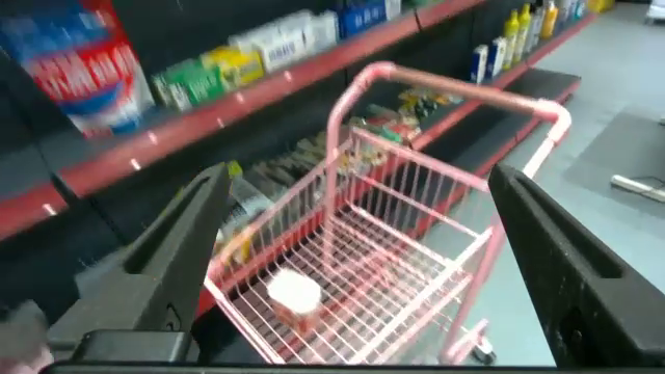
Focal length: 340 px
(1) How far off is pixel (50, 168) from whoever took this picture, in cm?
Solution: 51.6 cm
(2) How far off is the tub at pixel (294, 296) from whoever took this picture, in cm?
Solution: 58.8 cm
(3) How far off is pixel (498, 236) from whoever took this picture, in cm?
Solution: 57.4 cm
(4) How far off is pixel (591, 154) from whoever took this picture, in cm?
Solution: 182.7 cm
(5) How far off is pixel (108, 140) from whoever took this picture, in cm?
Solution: 56.6 cm
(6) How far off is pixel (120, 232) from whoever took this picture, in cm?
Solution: 91.7 cm
